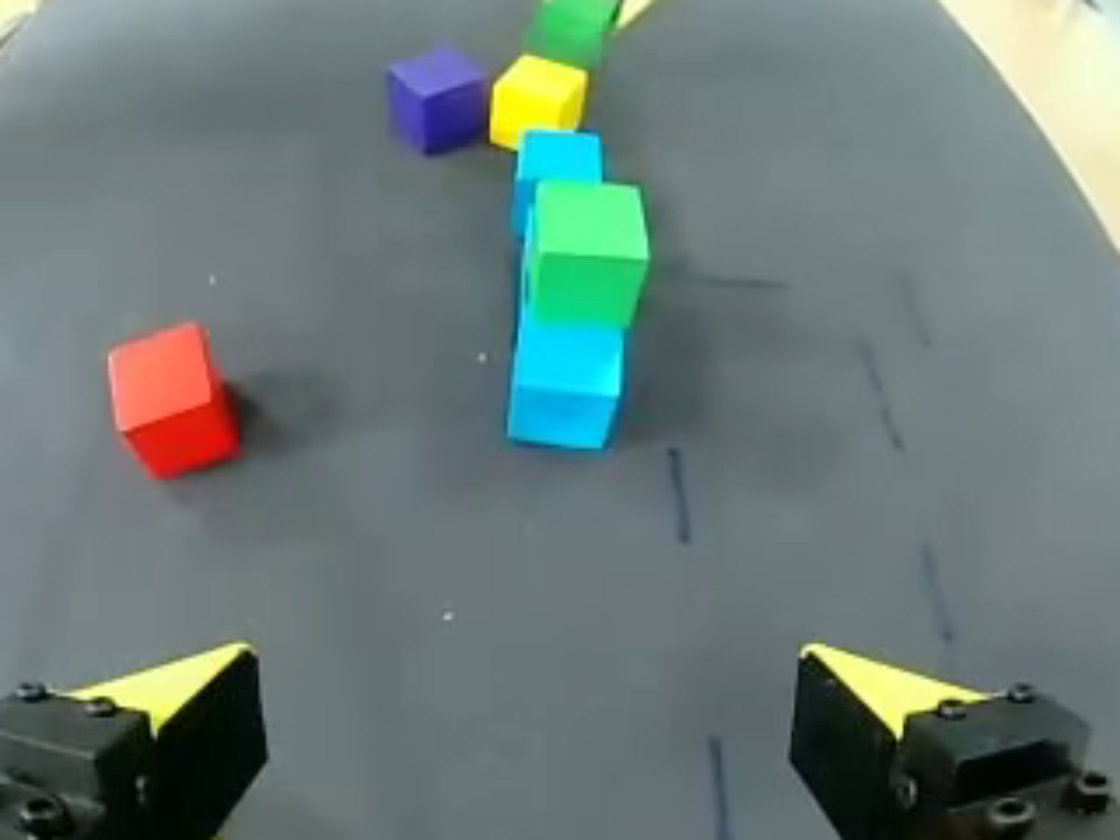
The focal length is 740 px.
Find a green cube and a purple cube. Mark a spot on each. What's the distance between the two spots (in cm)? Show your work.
Green cube: at (582, 250), depth ≈ 19.0 cm
Purple cube: at (442, 89), depth ≈ 27.5 cm
Gap in the image plane ≈ 9.9 cm
Depth gap = 27.5 - 19.0 = 8.5 cm
Straight-line distance = √(gap in the image plane² + depth gap²) = √(9.9² + 8.5²) = 13.0 cm
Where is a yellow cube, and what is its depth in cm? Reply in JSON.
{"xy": [544, 92], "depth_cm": 27.8}
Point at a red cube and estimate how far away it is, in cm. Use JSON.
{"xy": [169, 397], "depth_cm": 18.6}
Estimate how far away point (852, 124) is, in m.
0.349
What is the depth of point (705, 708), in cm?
18.5
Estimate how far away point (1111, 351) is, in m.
0.284
